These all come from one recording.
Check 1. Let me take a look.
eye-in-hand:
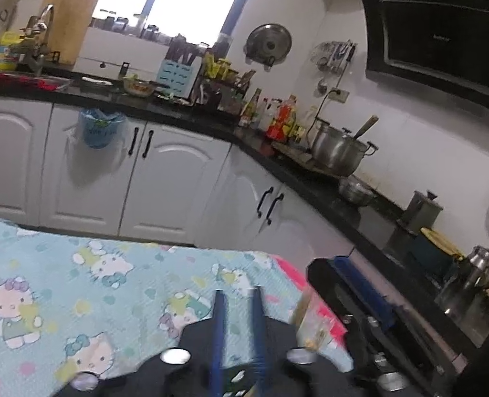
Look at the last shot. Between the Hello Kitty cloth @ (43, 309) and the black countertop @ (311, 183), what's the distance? about 84.2 cm
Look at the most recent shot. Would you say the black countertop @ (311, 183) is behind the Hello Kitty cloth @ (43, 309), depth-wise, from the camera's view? yes
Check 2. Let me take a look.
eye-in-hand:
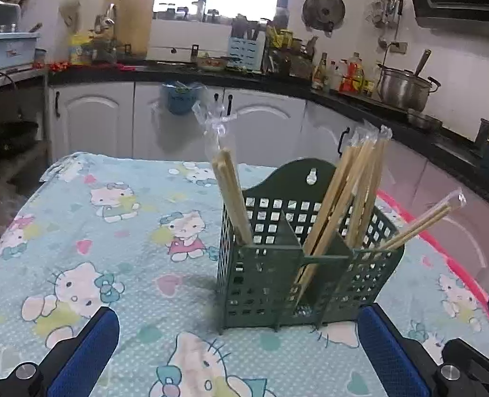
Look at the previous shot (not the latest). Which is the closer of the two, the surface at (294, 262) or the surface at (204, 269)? the surface at (204, 269)
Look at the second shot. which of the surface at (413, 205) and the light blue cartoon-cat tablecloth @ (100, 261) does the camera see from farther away the surface at (413, 205)
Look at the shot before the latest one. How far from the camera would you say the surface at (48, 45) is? about 115.1 cm
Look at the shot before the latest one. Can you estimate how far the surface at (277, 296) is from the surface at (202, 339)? about 54.9 cm
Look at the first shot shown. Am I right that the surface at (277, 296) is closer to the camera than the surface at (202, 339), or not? no
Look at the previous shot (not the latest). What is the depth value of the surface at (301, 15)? about 171.8 cm
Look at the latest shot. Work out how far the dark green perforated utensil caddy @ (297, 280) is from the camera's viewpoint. about 25.9 cm
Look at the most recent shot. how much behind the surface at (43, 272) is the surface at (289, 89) about 106.3 cm
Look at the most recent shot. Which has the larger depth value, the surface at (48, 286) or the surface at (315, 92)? the surface at (315, 92)
